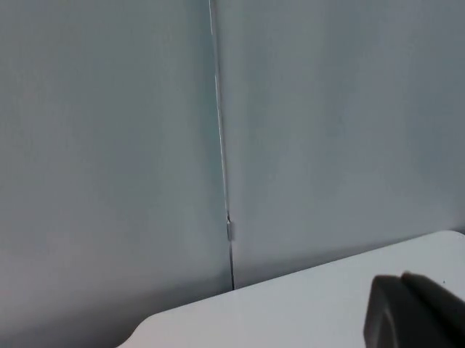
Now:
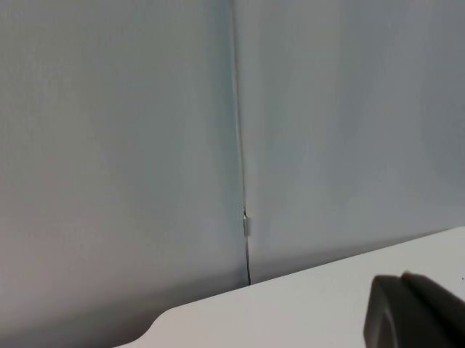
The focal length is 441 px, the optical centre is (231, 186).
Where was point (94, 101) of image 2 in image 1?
[74, 103]
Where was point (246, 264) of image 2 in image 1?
[230, 269]
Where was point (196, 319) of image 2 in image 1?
[179, 325]
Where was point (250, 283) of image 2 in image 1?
[233, 287]
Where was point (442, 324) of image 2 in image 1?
on the gripper
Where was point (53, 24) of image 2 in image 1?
[31, 25]
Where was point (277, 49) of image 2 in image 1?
[260, 53]
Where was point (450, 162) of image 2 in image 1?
[432, 166]
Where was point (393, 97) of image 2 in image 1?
[375, 102]
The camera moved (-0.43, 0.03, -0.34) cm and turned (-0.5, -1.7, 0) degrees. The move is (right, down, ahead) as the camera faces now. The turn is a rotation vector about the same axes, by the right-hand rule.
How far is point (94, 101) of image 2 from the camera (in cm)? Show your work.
In image 1: (74, 103)
Lens distortion: small
Without the rotation = (74, 103) rotated by (0.5, 1.7, 0) degrees = (88, 100)
Parallax in x = 88 − 94 = -6 px, too small to triangulate
Depth by eye ≈ 45.0 cm
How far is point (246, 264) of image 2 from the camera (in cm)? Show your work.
In image 1: (230, 269)
Lens distortion: small
Without the rotation = (230, 269) rotated by (0.5, 1.7, 0) degrees = (243, 265)
Parallax in x = 243 − 246 = -3 px, too small to triangulate
Depth by eye ≈ 63.9 cm
